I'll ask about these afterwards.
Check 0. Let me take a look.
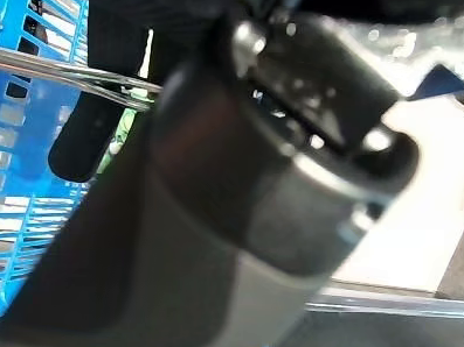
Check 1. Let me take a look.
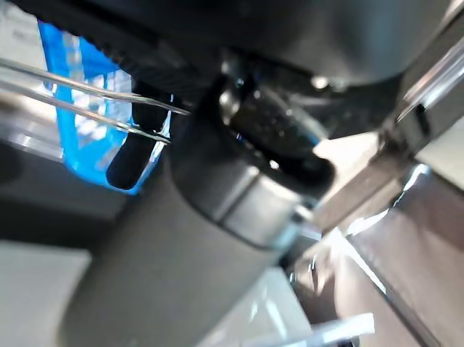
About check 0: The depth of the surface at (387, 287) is 95.9cm.
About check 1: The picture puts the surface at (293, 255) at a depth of 107.8cm.
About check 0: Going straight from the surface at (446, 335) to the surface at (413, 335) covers 16.0cm.
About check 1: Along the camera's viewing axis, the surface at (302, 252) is 109.4cm out.
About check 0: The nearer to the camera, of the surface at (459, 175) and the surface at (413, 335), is the surface at (413, 335).
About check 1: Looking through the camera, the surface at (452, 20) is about 70.0cm away.
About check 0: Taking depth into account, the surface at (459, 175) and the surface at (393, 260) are 30.9cm apart.
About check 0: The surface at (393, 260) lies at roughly 93.9cm from the camera.
